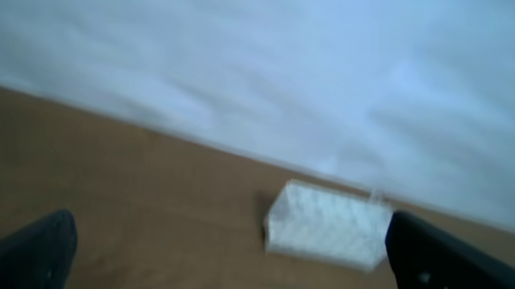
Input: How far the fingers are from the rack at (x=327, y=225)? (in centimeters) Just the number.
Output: 40.1
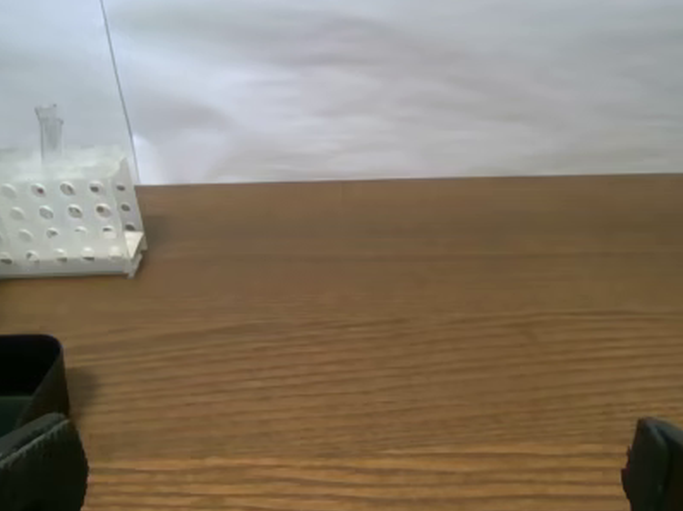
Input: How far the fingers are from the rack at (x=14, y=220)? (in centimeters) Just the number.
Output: 44.5
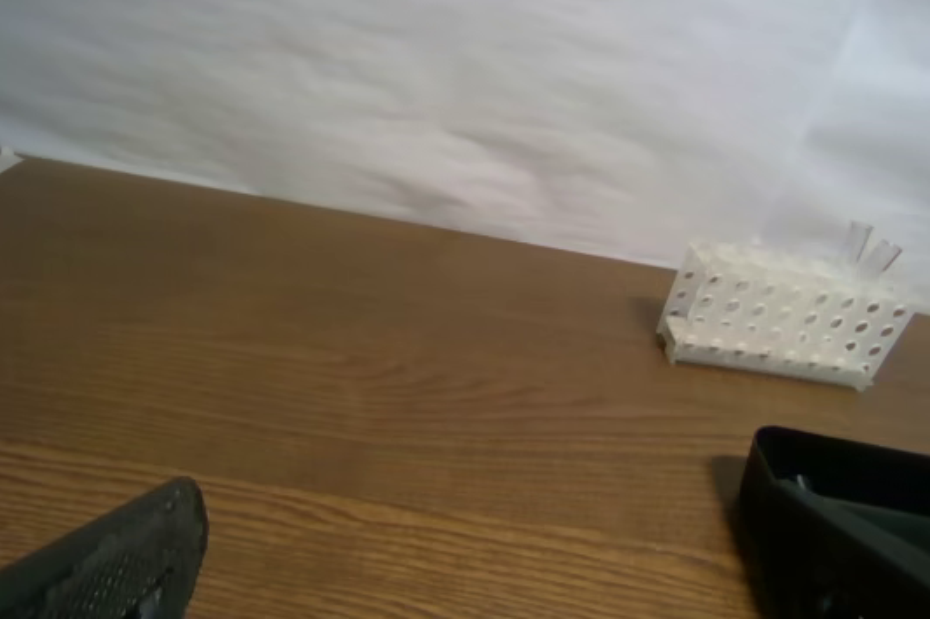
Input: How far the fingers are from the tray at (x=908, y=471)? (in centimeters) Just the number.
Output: 37.3
